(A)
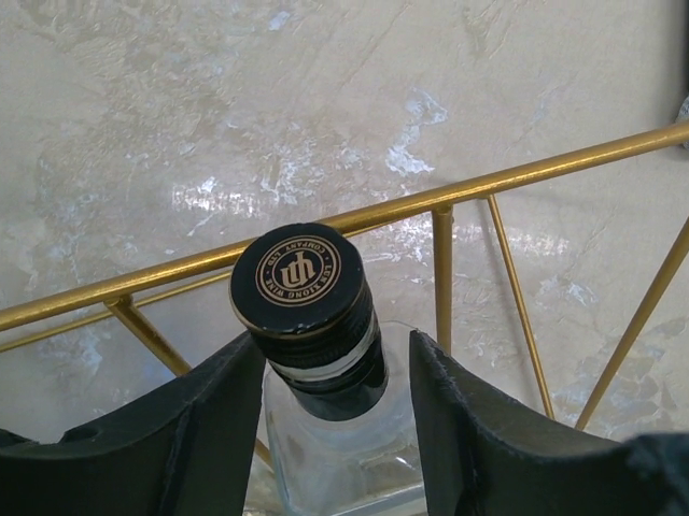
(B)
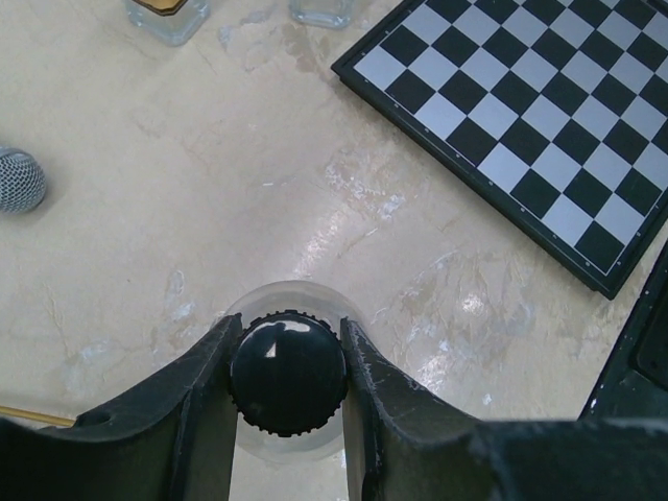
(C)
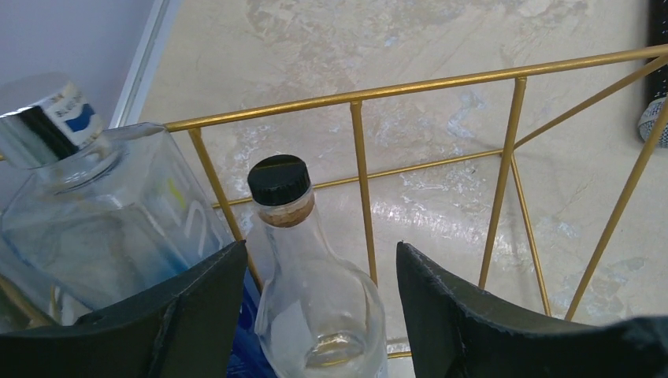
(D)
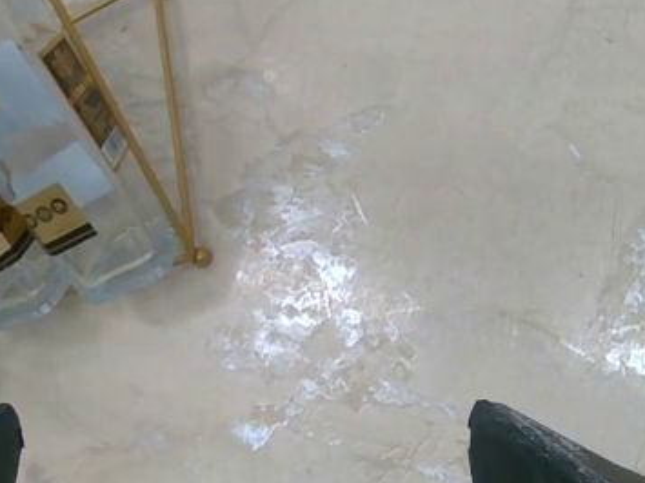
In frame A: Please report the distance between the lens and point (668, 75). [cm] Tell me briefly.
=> About 31.9 centimetres from the camera.
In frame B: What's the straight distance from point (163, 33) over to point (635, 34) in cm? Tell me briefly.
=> Approximately 46.8 centimetres.
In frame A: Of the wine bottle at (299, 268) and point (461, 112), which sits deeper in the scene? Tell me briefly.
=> point (461, 112)
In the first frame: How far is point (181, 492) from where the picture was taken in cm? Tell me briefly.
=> Roughly 7.5 centimetres.
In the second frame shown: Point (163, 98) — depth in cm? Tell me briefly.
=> Estimated at 39.9 centimetres.
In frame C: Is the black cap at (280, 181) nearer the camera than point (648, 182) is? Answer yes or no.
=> Yes.
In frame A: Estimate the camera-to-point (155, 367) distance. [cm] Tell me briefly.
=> Estimated at 31.9 centimetres.
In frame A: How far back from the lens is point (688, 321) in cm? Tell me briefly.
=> That's 33.3 centimetres.
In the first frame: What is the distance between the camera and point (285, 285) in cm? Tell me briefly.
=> Maybe 9.4 centimetres.
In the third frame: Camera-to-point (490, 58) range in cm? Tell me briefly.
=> Roughly 37.7 centimetres.
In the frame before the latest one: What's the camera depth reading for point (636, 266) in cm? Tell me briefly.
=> Estimated at 35.6 centimetres.
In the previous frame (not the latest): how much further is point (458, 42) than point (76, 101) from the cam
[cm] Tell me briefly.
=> My estimate is 25.6 centimetres.
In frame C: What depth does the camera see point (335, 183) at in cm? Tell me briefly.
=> Maybe 36.3 centimetres.
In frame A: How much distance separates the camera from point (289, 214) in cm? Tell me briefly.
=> Around 31.5 centimetres.
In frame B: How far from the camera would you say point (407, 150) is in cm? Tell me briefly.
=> 41.7 centimetres.
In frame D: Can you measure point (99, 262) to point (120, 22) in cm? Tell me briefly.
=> Close to 19.7 centimetres.
